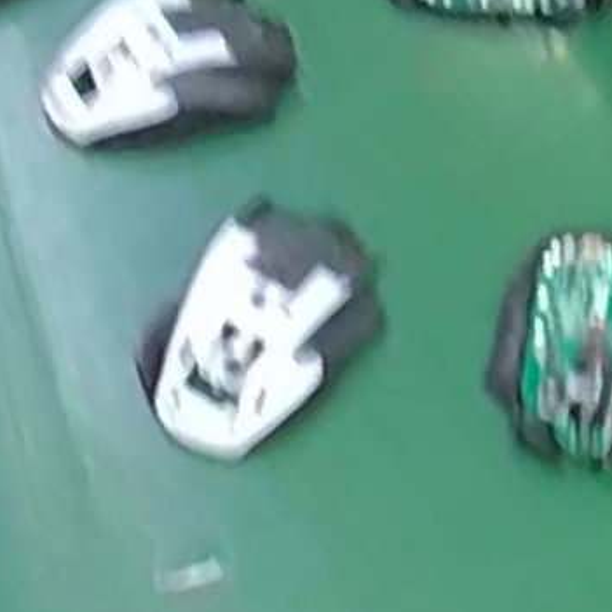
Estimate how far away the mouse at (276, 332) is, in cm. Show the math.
Edge pixels: (344, 226), (171, 442)
True size ≈ 10.5 cm
Size in pixels = sqrt((344 - 171)^2 + (442 - 226)^2) = 277 px
Focal length ≈ 1250 px
Depth = focal length * true size / size in pixels = 1250 * 10.5 / 277 = 47.4 cm
